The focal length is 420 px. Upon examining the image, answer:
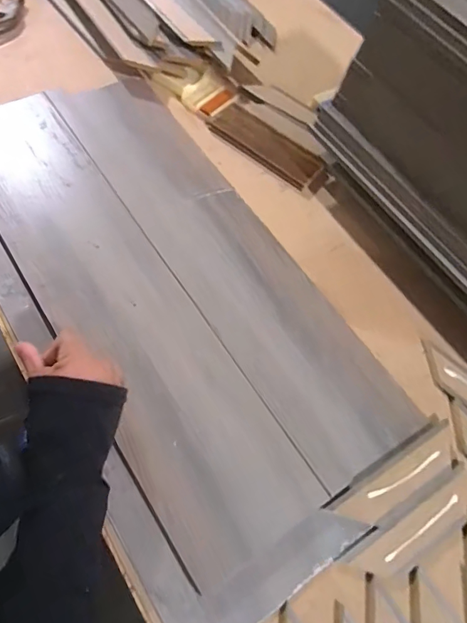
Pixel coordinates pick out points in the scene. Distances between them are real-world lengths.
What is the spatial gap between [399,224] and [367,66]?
204 millimetres

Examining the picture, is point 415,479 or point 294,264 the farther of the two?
point 294,264

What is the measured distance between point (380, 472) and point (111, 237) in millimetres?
419

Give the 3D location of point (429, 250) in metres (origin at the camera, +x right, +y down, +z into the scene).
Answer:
(0.248, -0.080, 0.602)

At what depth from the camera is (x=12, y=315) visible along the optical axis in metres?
0.474

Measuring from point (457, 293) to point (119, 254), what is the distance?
0.432 meters

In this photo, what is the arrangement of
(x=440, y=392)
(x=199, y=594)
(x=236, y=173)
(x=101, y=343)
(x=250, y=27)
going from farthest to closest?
(x=250, y=27) → (x=236, y=173) → (x=440, y=392) → (x=101, y=343) → (x=199, y=594)

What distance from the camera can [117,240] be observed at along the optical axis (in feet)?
1.727

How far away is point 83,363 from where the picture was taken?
0.358 meters

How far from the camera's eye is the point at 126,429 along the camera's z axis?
17.40 inches

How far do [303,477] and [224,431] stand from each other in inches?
3.73

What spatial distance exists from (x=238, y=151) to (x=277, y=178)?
78mm

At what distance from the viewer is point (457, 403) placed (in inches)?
22.08

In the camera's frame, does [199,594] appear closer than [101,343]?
Yes

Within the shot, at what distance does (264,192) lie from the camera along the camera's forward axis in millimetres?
657

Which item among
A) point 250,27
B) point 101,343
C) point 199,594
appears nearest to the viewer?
point 199,594

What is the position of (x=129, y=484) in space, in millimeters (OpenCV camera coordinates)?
(-113, 183, 430)

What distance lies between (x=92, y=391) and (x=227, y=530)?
7.74 inches

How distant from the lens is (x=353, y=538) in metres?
0.463

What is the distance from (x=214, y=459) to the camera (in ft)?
1.443

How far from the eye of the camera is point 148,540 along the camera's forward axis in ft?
1.350

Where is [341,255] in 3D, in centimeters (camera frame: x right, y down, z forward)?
(14.5, -8.0, 62.9)

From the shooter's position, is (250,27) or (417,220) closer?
(417,220)
